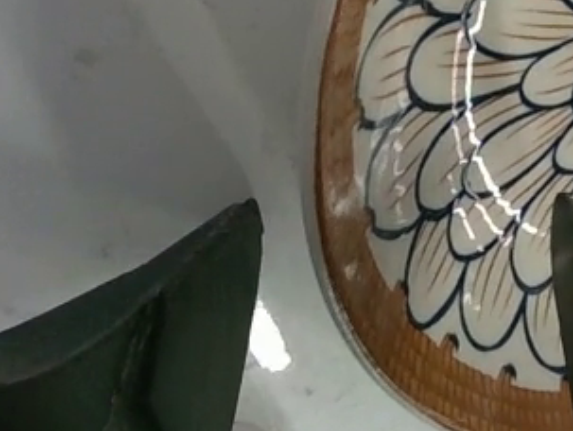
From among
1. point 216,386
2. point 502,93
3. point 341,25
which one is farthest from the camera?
point 502,93

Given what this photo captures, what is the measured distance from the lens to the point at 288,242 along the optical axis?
16.5 cm

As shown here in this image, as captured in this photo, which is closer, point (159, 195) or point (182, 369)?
point (182, 369)

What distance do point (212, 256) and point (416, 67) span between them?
1.96 inches

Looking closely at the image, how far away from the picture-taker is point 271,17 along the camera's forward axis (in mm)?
135

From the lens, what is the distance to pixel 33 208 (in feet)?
0.470

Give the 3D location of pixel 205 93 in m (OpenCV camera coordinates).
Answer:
(-0.015, -0.023, 0.139)

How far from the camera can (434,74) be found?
0.448ft

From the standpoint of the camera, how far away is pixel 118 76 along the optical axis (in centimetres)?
13.3

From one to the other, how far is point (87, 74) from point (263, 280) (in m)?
0.061

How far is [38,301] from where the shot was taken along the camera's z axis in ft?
0.507

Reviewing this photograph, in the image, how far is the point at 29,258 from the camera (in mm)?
149

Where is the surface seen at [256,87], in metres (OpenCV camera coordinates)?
(-0.006, -0.024, 0.142)

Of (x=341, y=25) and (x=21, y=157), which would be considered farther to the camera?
(x=21, y=157)

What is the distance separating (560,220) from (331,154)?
5.2 centimetres

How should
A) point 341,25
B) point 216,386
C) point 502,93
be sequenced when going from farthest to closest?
point 502,93 → point 216,386 → point 341,25

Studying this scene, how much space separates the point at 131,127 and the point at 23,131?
0.69 inches

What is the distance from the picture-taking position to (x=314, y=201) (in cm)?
11.3

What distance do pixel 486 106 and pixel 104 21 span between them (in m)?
0.075

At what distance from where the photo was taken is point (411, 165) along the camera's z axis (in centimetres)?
14.2

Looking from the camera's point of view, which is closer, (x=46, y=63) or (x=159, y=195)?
(x=46, y=63)

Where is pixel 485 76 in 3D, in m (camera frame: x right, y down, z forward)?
(0.040, -0.028, 0.144)

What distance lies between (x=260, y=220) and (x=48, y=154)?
0.133ft
